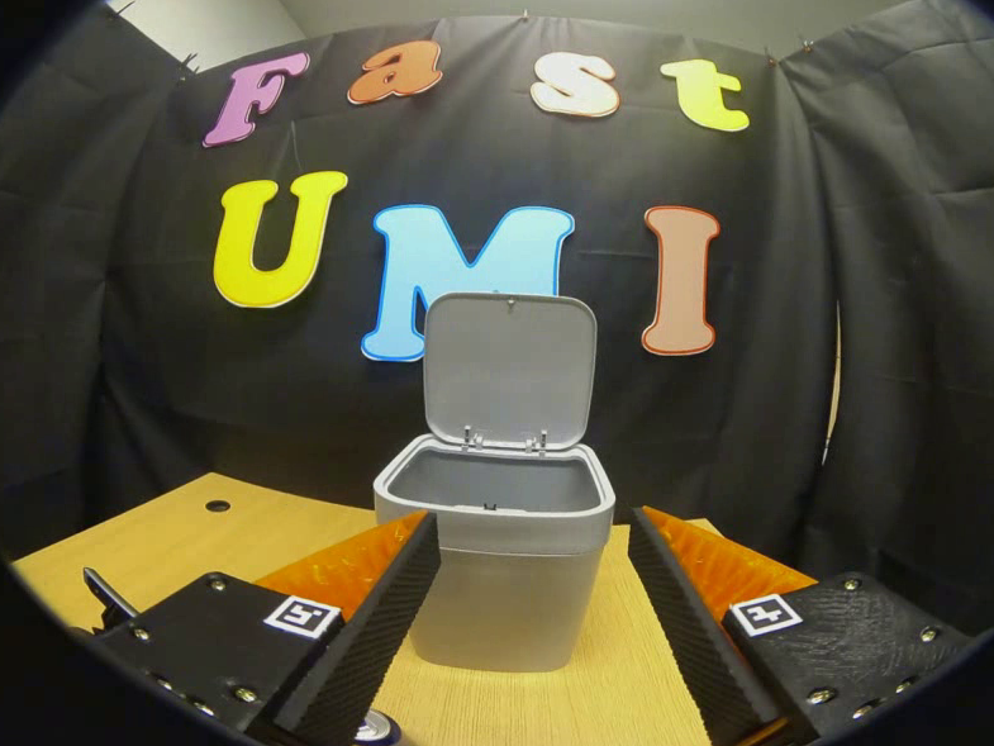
The estimated width of the lid near column 510, row 342 is 7.4 in.
The estimated depth of the lid near column 510, row 342 from the camera is 17.0 in.
